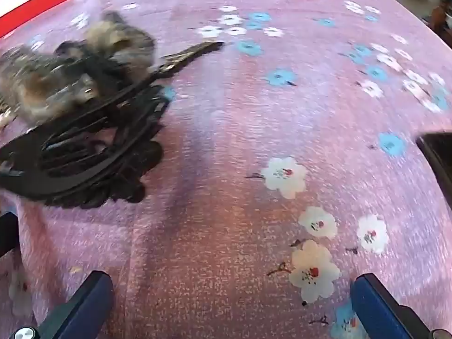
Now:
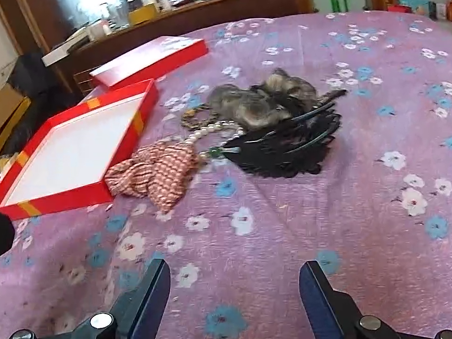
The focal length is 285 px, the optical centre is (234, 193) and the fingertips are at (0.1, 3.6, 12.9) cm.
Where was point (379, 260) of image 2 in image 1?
out of view
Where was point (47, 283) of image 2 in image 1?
out of view
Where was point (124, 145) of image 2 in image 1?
out of view
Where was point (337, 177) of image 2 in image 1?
[170, 214]
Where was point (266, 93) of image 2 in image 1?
[81, 54]
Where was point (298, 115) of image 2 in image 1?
[109, 93]
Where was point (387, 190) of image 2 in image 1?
[265, 247]
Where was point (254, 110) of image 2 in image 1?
[40, 88]
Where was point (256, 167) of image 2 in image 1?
[34, 192]
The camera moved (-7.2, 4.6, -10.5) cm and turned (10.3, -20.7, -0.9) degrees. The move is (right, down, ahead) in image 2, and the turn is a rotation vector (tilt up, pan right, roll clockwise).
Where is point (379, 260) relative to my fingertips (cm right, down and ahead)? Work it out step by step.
In image 1: out of view, so can't triangulate
Depth ≈ 17.2 cm
Right of the camera ≈ 9.9 cm
Down from the camera ≈ 4.6 cm
From the fingertips = (right, down, depth) - fingertips = (9.9, 4.6, 17.2) - (0.1, 3.6, 12.9) = (9.8, 1.0, 4.3) cm
Is that point where the fingertips would close? no
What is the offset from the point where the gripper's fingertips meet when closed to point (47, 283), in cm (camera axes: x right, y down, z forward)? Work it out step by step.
In image 1: out of view, so can't triangulate
Depth ≈ 23.3 cm
Right of the camera ≈ -19.0 cm
Down from the camera ≈ 9.1 cm
From the fingertips = (right, down, depth) - fingertips = (-19.0, 9.1, 23.3) - (0.1, 3.6, 12.9) = (-19.1, 5.5, 10.4) cm
Is that point where the fingertips would close? no
